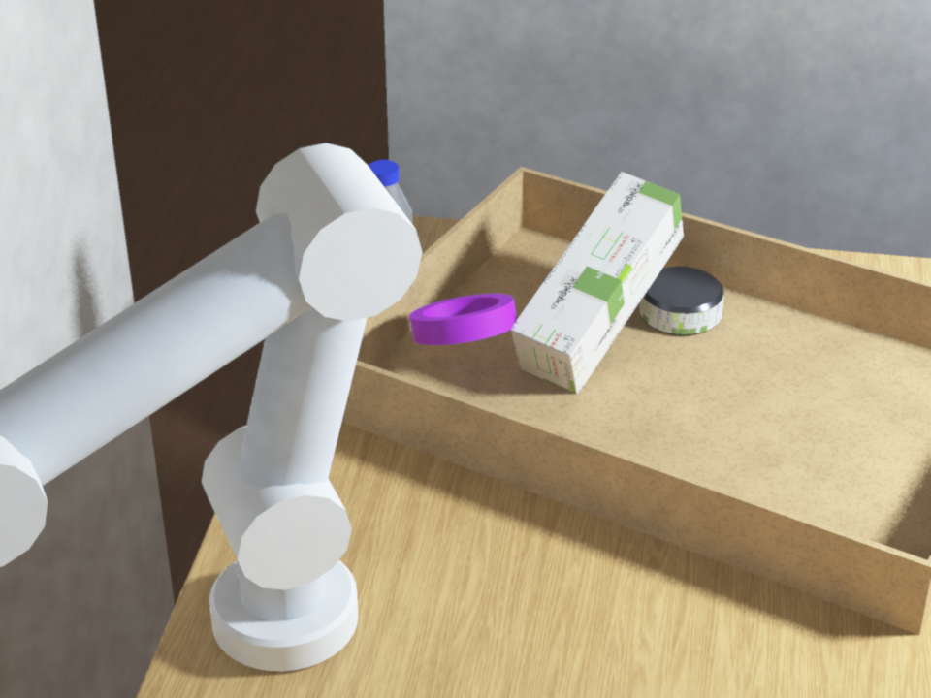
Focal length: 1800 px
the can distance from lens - 1.82 m.
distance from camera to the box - 1.74 m.
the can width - 0.08 m.
